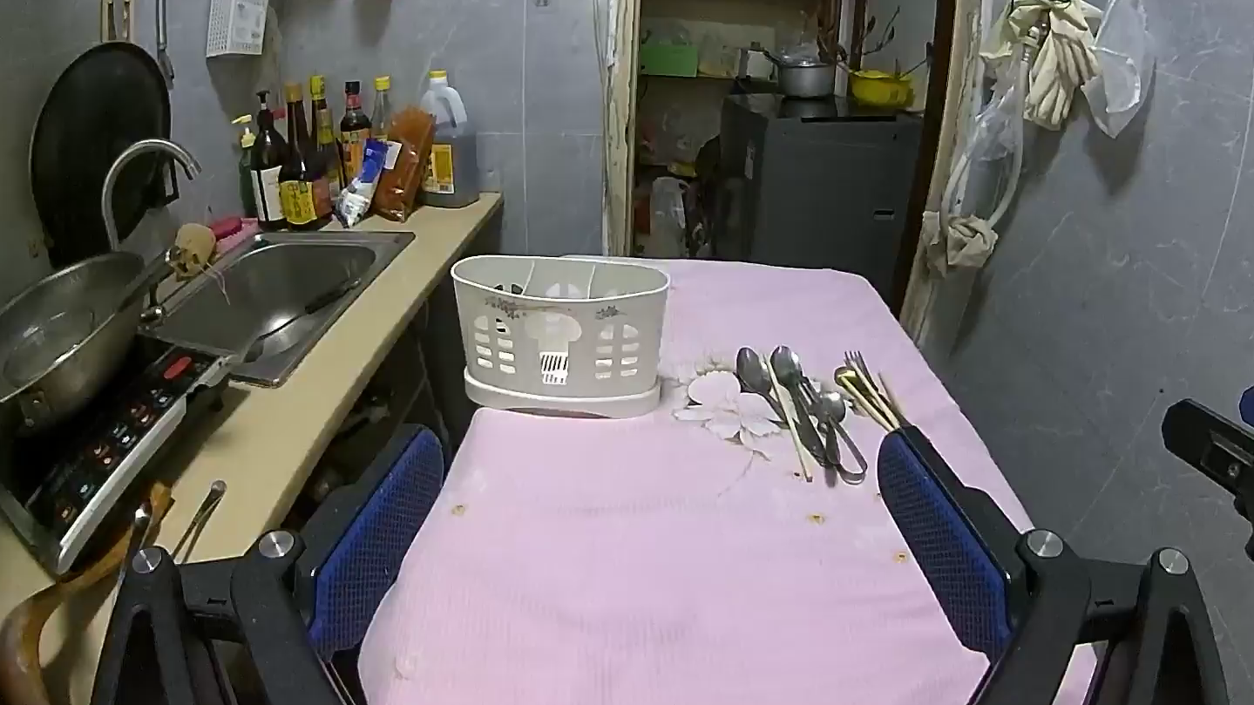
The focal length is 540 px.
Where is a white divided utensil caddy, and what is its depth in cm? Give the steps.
Location: (555, 333)
Opposite edges: (461, 325), (660, 342)
Span in the image = √((660 − 461)² + (342 − 325)²) = 200 px
Real span ≈ 17.7 cm
Depth = focal length × real span / span in the image = 540 × 17.7 / 200 = 47.8 cm
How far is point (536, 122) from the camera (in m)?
0.98
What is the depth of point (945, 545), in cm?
7.3
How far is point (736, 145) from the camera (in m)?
1.62
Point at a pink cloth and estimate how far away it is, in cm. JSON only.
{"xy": [618, 613], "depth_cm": 29.8}
